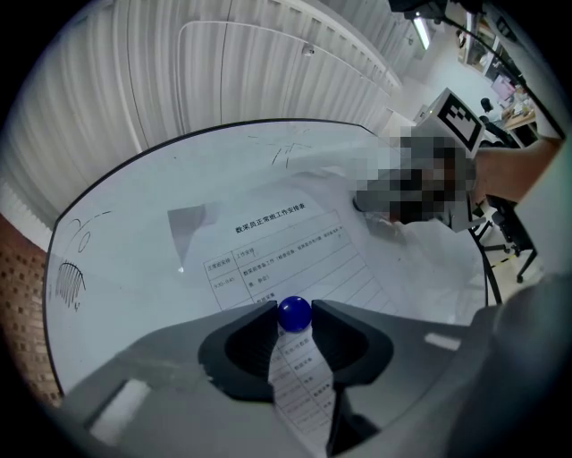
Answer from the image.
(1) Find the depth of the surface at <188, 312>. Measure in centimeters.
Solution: 9.1 cm
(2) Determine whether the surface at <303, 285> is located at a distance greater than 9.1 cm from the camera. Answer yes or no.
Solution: Yes
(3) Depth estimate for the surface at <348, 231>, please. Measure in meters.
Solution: 0.164 m
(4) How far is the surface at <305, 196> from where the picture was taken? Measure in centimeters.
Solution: 17.7 cm
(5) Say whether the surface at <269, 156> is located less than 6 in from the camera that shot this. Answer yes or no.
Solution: No
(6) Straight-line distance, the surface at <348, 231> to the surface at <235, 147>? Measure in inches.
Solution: 9.0 in
